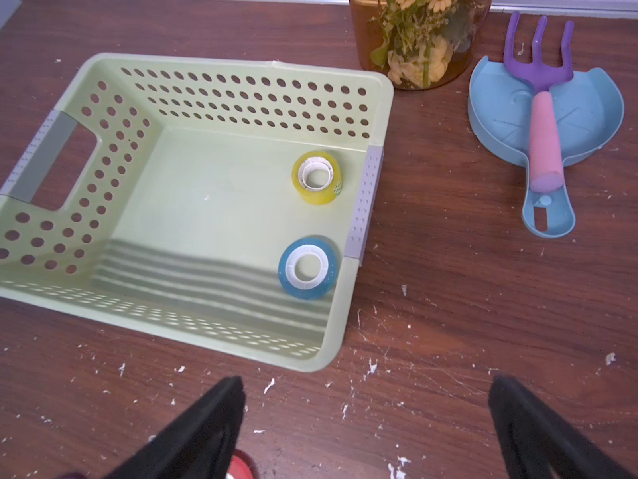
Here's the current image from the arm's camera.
If arms enter from the left and right edges of the photo and the nearer arm always does the grasp, should the right arm take the light green storage box at (156,253)? Answer: no
Reading the photo left to right like a line of English text, do you come to the light green storage box at (156,253) after or before the photo's centre? Answer: before
Tearing strips off a print of this image starting at its bottom, which of the yellow roll at (316,162) or the blue tape roll at (305,290) is torn away first? Answer: the blue tape roll
